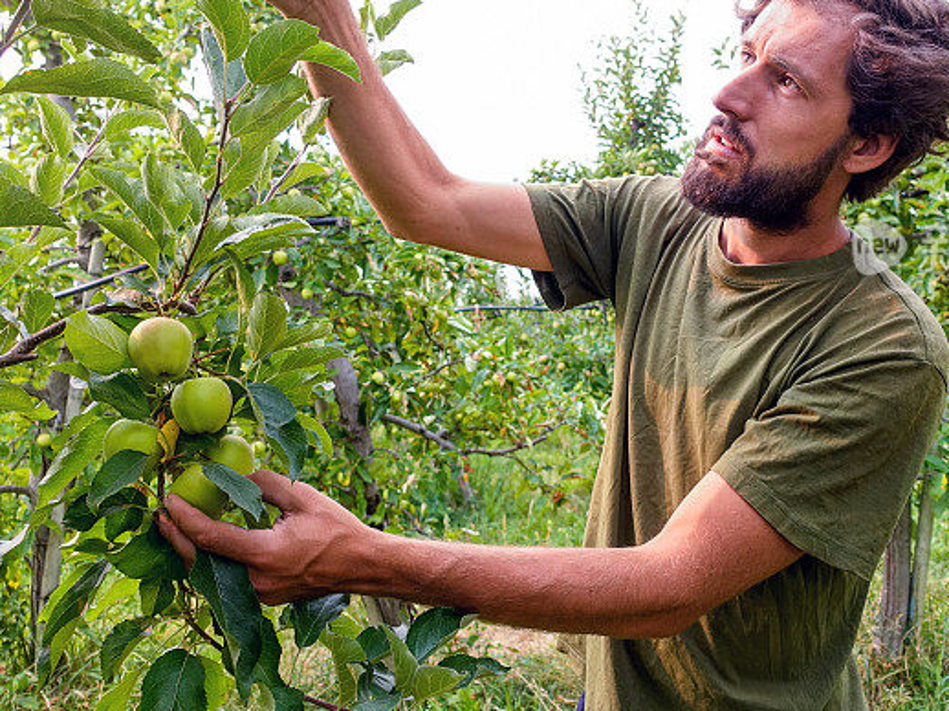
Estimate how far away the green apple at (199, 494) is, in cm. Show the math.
Edges: (176, 475), (228, 507)
True size ≈ 5.5 cm
Size in pixels = √((228 − 176)² + (507 − 475)²) = 61 px
Focal length ≈ 1030 px
Depth = focal length × true size ÷ size in pixels = 1030 × 5.5 ÷ 61 = 92.9 cm
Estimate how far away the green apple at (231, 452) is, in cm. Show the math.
Edges: (210, 447), (255, 468)
True size ≈ 4.5 cm
Size in pixels = √((255 − 210)² + (468 − 447)²) = 50 px
Depth = focal length × true size ÷ size in pixels = 1030 × 4.5 ÷ 50 = 92.7 cm
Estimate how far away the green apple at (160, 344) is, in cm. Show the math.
Edges: (127, 348), (193, 348)
True size ≈ 5.7 cm
Size in pixels = 193 − 127 = 66 px
Depth = focal length × true size ÷ size in pixels = 1030 × 5.7 ÷ 66 = 89.0 cm
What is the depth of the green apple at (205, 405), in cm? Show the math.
Edges: (170, 404), (233, 404)
True size ≈ 5.4 cm
Size in pixels = 233 − 170 = 63 px
Depth = focal length × true size ÷ size in pixels = 1030 × 5.4 ÷ 63 = 88.3 cm
